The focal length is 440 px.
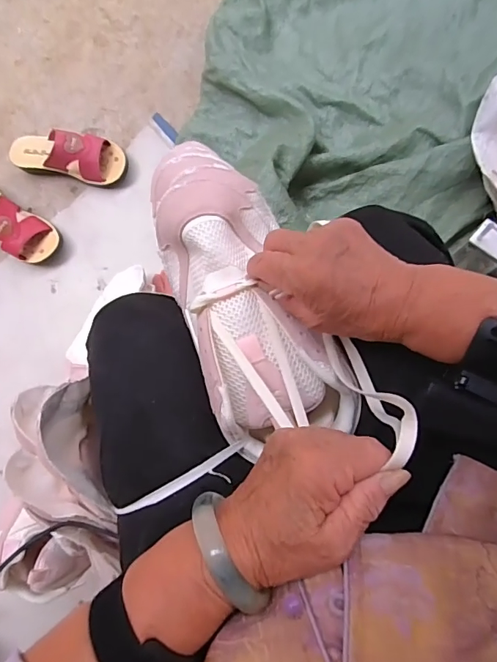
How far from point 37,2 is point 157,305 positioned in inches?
35.69

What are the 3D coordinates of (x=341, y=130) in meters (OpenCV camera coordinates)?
(0.162, -0.349, 0.776)

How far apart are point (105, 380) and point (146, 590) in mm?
174

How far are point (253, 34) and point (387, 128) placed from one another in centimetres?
29.0

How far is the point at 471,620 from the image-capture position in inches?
8.55

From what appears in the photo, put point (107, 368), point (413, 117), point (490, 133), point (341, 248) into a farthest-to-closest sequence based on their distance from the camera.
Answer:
point (413, 117) > point (490, 133) > point (107, 368) > point (341, 248)

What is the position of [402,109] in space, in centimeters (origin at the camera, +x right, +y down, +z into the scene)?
(26.0, -37.5, 75.5)

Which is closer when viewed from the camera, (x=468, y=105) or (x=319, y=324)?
(x=319, y=324)

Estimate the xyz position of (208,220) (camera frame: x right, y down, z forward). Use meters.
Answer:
(-0.030, -0.082, 0.330)

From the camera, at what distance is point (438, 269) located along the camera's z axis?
10.86 inches

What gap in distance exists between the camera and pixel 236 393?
33.3 cm

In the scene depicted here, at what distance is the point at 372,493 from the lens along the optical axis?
9.39 inches

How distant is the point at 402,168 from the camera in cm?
70.6

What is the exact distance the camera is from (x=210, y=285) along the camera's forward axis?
1.101ft

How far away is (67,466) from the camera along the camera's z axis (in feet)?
1.386

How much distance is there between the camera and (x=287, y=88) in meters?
0.760

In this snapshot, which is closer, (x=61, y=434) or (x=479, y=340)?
(x=479, y=340)

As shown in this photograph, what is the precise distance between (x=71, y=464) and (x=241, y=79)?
2.140 ft

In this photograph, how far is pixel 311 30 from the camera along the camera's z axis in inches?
31.20

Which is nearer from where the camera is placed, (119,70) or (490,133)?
(490,133)

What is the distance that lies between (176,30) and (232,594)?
3.078 feet

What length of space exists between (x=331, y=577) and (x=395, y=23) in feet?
2.851

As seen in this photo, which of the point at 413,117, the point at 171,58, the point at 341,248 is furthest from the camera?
the point at 171,58
